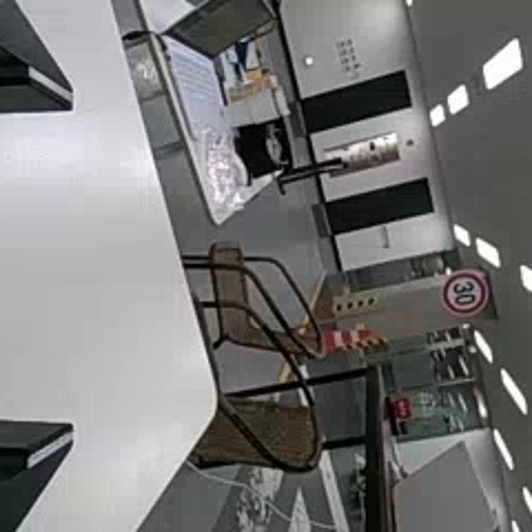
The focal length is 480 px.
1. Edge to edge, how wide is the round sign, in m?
0.44 metres
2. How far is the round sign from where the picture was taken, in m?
4.77 metres
